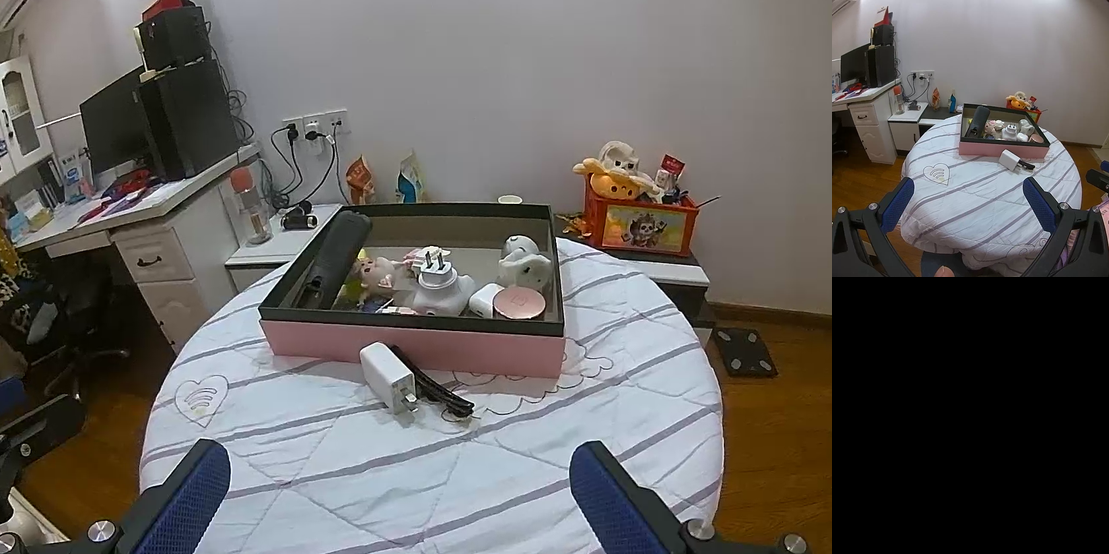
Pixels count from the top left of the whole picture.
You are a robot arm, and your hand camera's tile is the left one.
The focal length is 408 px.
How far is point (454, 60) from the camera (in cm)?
101.6
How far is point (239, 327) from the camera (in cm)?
44.5
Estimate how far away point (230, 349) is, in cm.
42.0
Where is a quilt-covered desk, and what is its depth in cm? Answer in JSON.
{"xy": [438, 537], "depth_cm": 23.7}
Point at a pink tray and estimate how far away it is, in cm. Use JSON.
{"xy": [418, 347], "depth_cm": 34.7}
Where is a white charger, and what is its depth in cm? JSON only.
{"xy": [390, 374], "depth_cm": 31.6}
